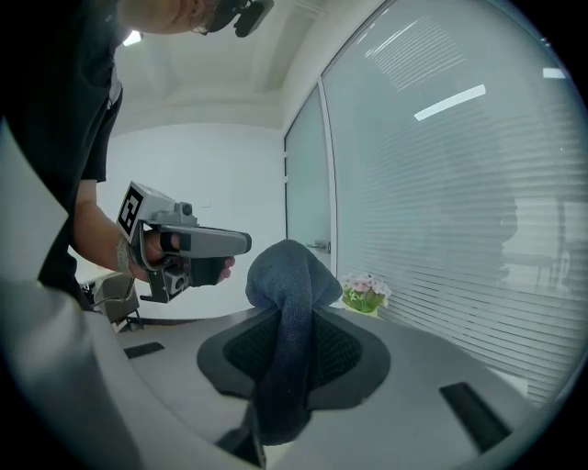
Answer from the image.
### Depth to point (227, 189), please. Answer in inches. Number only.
54.2

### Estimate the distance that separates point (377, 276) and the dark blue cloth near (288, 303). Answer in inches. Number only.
21.9

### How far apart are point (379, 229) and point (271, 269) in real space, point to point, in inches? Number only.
21.0

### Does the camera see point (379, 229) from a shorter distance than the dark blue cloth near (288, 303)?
No.

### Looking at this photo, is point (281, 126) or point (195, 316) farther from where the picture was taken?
point (281, 126)

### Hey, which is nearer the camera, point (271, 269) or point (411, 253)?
point (271, 269)

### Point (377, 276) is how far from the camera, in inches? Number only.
20.2

